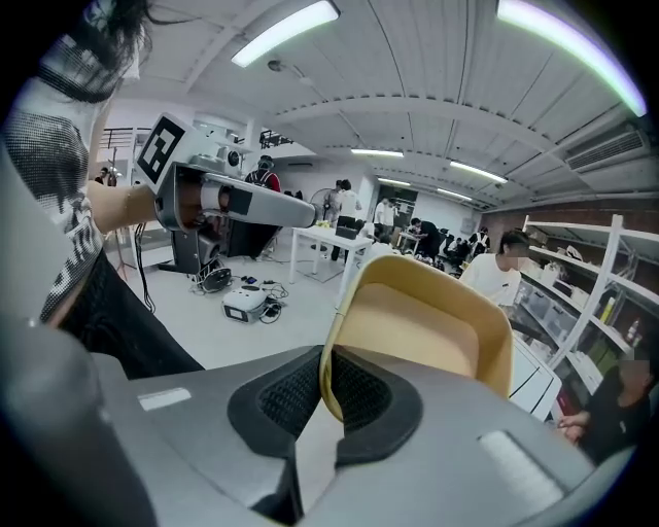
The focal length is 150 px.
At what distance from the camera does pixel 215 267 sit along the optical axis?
166.0cm

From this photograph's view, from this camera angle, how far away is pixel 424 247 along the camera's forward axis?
4.00 metres

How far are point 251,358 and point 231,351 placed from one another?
0.18 m

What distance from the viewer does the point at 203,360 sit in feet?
2.76

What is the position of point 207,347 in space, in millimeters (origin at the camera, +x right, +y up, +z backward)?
(-946, -640, -950)

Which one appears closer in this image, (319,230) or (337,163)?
(319,230)

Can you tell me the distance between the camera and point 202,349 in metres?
0.92

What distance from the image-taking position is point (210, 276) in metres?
1.35

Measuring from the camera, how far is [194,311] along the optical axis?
1.22 metres

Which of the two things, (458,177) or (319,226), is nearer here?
(319,226)

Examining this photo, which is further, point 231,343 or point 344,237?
point 344,237

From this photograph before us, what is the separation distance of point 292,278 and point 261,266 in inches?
28.18

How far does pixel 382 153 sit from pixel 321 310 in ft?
11.68

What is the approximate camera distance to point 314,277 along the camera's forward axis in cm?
237.0

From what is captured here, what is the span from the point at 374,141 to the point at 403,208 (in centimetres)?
347.3

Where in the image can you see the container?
(432,329)

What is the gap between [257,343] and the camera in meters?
1.13

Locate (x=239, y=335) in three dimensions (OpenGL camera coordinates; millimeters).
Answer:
(-756, -589, -1150)
